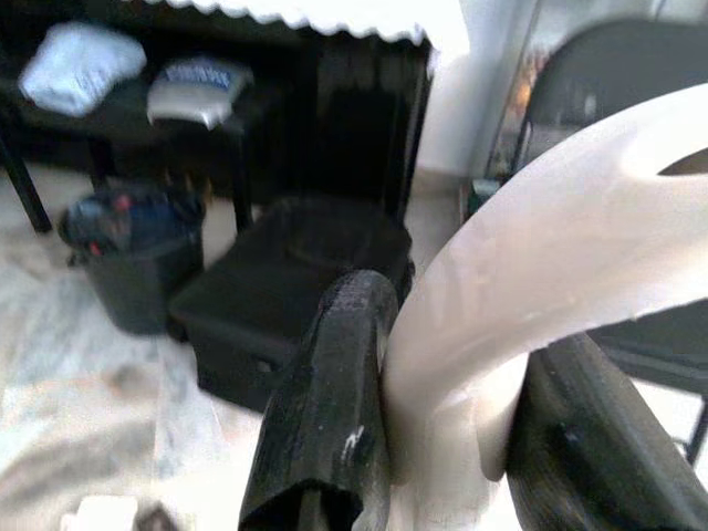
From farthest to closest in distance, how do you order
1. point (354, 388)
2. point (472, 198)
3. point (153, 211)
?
point (472, 198), point (153, 211), point (354, 388)

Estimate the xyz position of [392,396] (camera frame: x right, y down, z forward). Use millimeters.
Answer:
(5, 20, 64)

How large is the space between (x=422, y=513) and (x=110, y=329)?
1.12 m

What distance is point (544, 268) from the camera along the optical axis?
0.06 metres

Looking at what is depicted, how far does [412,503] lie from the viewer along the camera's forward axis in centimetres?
7.3

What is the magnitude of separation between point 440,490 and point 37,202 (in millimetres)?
1471

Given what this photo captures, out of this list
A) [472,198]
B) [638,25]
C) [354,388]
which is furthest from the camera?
[472,198]

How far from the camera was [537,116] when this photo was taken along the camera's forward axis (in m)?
0.72

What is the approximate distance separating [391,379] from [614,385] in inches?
1.18

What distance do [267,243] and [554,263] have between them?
3.051ft

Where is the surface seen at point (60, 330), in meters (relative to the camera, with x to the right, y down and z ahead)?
(-0.671, 0.161, 1.017)

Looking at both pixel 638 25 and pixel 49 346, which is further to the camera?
pixel 49 346

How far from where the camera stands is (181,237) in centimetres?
89.1

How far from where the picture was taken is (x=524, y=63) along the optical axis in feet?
3.74

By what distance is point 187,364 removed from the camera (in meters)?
0.98

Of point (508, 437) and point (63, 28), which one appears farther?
point (63, 28)

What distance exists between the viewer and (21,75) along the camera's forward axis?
3.229 ft

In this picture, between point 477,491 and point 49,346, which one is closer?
point 477,491

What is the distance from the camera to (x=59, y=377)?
3.036ft

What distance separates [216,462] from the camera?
82.2 centimetres

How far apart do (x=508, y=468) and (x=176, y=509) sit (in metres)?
0.86

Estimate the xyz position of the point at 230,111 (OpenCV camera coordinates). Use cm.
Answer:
(-25.2, -30.2, 91.1)

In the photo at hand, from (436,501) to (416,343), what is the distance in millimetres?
28
